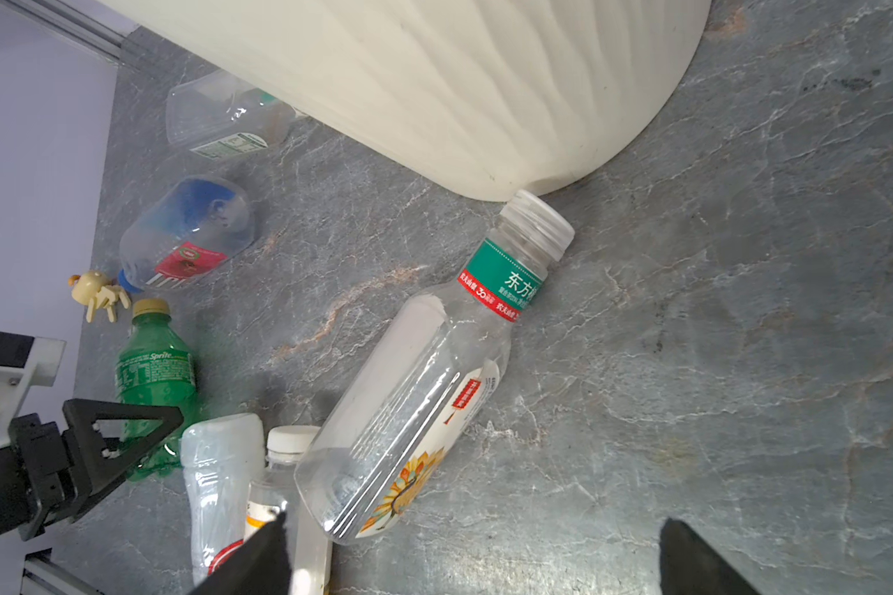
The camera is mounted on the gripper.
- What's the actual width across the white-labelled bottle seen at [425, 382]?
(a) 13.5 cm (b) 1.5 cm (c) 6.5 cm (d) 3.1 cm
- (c)
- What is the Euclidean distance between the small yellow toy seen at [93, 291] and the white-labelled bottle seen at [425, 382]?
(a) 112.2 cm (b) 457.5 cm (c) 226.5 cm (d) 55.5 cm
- (d)
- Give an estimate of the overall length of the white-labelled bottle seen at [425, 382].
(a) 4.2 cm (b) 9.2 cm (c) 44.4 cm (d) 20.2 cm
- (d)
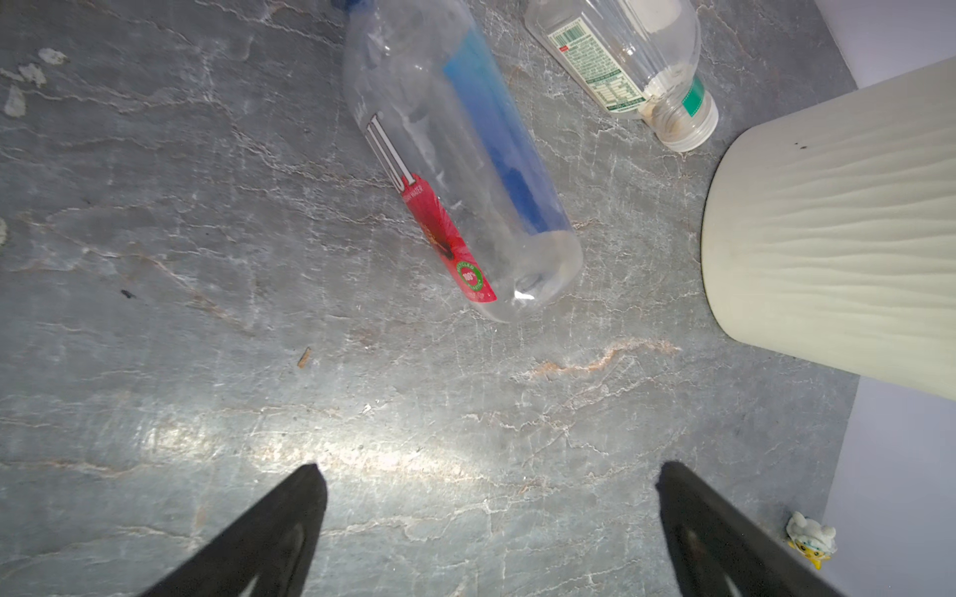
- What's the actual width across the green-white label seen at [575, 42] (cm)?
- 2.2 cm
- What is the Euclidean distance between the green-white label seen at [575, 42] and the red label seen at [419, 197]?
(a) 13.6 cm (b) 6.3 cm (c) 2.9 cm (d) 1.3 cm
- (a)
